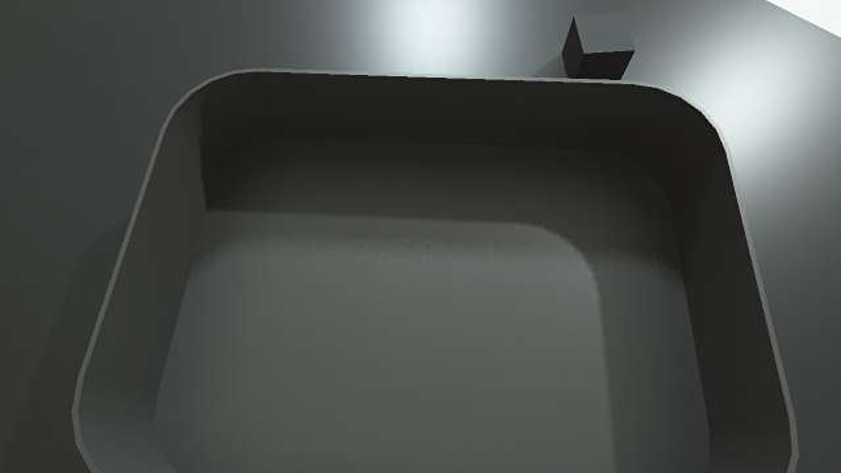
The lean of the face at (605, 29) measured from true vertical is 90°.
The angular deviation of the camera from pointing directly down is 25°.
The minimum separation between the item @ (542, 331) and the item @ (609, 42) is 5.1 cm.
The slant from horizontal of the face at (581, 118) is 90°.
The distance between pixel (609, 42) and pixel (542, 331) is 19.8 cm.
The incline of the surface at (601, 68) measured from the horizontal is 90°.
